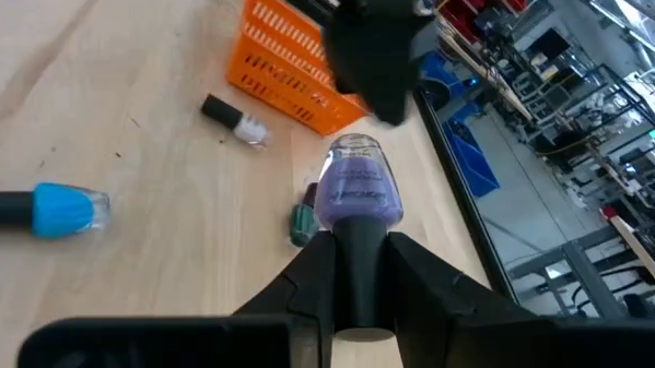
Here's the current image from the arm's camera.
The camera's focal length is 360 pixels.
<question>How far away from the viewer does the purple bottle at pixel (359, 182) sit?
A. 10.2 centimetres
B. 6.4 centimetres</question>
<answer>A. 10.2 centimetres</answer>
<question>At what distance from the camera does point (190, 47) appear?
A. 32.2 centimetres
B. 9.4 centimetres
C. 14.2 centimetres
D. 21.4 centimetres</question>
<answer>A. 32.2 centimetres</answer>
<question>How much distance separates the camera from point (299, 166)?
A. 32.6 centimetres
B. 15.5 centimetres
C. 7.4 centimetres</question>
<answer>A. 32.6 centimetres</answer>
